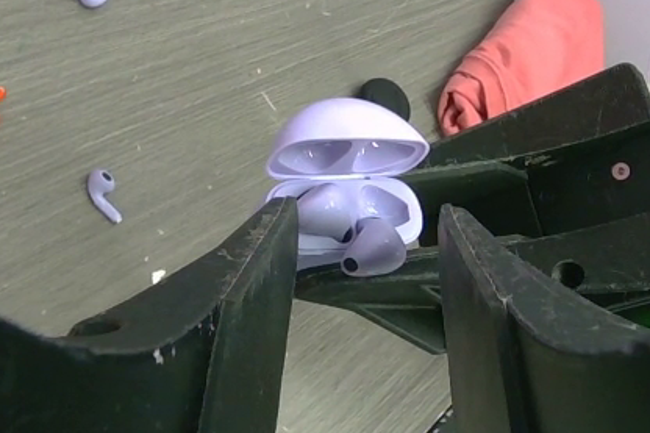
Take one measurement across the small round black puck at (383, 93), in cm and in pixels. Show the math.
Physical size ≈ 4.2 cm
Opposite edges: (365, 84), (408, 105)
Apparent size = √((408 − 365)² + (105 − 84)²) = 48 px
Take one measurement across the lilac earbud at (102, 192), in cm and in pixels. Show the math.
Physical size ≈ 2.9 cm
Opposite edges: (98, 169), (107, 216)
Apparent size = √((107 − 98)² + (216 − 169)²) = 48 px
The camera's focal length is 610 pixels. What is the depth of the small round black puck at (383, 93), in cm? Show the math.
Distance from the camera = focal length × physical size ÷ apparent size = 610 × 4.2 ÷ 48 = 53.4 cm
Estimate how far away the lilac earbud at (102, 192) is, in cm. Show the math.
Distance from the camera = focal length × physical size ÷ apparent size = 610 × 2.9 ÷ 48 = 36.9 cm
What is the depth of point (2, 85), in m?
0.35
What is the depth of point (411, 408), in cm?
43.8
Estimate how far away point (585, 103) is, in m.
0.20
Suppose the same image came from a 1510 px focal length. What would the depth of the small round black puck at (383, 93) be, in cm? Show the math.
Distance from the camera = focal length × physical size ÷ apparent size = 1510 × 4.2 ÷ 48 = 132.1 cm
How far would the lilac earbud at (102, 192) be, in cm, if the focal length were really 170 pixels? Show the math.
Distance from the camera = focal length × physical size ÷ apparent size = 170 × 2.9 ÷ 48 = 10.3 cm
